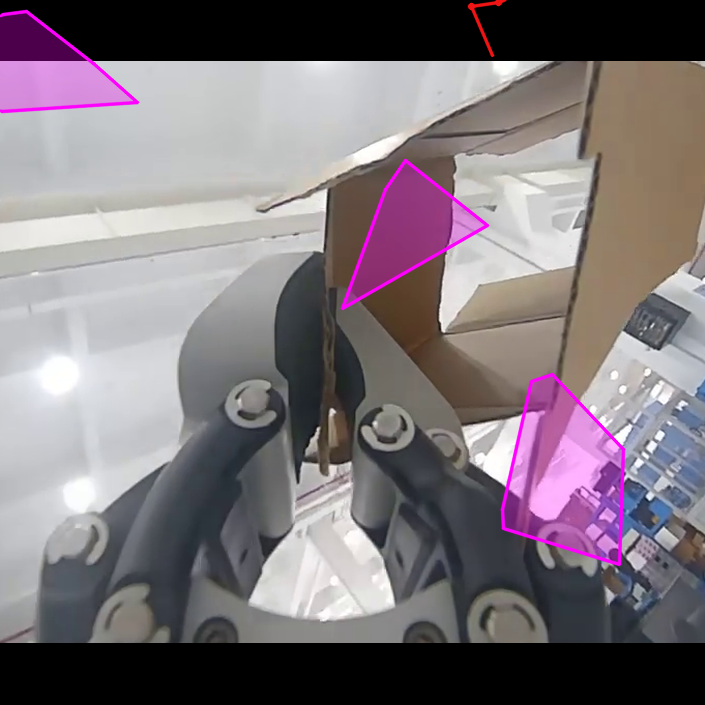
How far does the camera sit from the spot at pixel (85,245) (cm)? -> about 487 centimeters
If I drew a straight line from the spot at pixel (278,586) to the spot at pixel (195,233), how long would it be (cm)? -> about 598 centimeters
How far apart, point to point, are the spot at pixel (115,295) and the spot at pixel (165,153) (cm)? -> about 188 centimeters
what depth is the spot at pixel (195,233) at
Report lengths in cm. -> about 544 centimeters
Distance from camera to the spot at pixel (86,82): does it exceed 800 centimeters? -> no
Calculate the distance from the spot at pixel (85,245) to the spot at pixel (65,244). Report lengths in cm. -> about 19 centimeters
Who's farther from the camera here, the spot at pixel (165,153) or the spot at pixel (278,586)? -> the spot at pixel (278,586)
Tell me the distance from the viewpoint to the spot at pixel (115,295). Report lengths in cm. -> about 600 centimeters
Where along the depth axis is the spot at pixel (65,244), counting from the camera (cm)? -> about 475 centimeters
